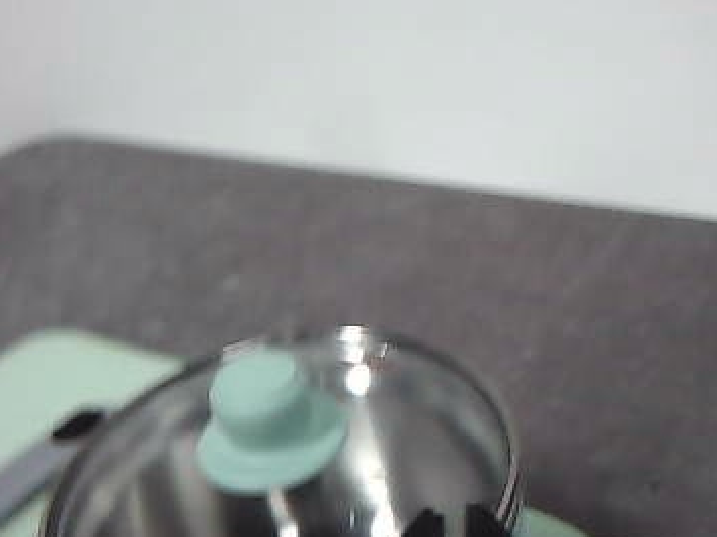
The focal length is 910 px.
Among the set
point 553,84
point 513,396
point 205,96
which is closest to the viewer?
point 513,396

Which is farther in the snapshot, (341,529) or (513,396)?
(513,396)

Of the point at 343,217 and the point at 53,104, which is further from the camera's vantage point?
the point at 53,104

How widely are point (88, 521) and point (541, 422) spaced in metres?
0.290

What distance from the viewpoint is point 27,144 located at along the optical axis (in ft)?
3.665

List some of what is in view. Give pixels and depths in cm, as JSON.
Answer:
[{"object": "knob", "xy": [268, 416], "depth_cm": 28.4}]

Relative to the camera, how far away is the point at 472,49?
770mm

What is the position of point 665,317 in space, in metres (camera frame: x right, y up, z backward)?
(0.209, -0.033, -0.605)

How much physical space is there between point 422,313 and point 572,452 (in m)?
0.186

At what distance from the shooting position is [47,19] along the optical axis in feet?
3.406

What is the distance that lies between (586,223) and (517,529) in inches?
19.05

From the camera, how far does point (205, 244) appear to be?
2.672 feet

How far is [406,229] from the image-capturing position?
77.8 centimetres

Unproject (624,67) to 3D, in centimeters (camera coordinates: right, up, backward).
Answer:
(20.5, 15.5, -69.8)

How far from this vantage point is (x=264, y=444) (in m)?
0.289

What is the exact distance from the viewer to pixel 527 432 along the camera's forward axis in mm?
528

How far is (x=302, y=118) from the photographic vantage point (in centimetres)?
91.4

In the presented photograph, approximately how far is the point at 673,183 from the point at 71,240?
0.533 m
